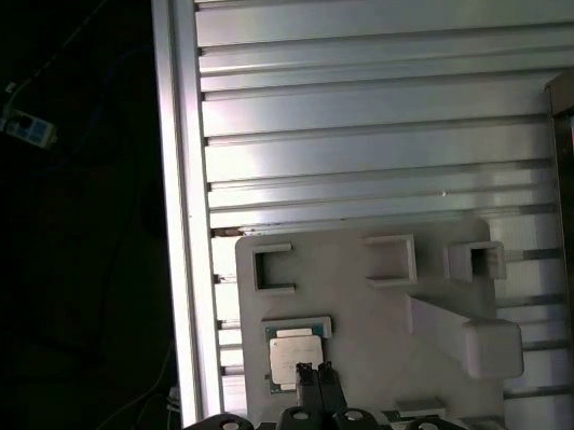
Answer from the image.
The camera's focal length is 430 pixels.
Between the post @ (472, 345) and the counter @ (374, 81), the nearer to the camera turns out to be the post.
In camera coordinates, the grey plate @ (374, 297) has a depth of 359 mm.
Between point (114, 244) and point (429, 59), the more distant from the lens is point (114, 244).
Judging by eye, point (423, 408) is 335 mm from the camera.
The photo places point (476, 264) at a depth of 351 mm.
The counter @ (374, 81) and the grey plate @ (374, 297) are 188 mm apart.
